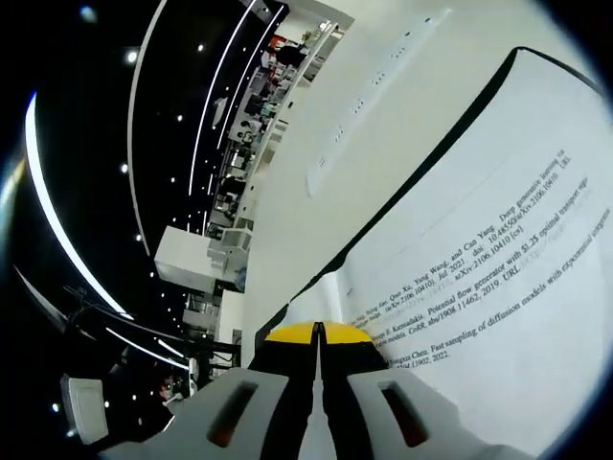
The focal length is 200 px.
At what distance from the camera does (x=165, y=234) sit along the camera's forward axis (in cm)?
381.6

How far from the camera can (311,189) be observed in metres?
0.26

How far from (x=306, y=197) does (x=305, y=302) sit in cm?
14.5

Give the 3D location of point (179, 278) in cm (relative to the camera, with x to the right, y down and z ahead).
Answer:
(-309.9, 100.9, 380.4)

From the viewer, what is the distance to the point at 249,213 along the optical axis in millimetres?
2710

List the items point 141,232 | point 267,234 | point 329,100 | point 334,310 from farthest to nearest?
point 141,232 → point 267,234 → point 329,100 → point 334,310

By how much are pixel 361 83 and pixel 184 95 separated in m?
4.54

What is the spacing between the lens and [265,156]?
269.1cm

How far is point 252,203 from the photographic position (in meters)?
2.59

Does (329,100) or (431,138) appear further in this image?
(329,100)

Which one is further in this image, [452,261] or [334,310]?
[334,310]

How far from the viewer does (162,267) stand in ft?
11.55

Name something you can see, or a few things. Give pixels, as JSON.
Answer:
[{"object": "page", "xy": [498, 240]}]

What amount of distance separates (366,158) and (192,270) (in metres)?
4.39

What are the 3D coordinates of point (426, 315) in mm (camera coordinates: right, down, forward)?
(43, 31, 64)

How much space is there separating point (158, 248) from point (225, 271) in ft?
5.76

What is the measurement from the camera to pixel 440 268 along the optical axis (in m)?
0.07

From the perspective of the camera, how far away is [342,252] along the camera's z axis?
153mm
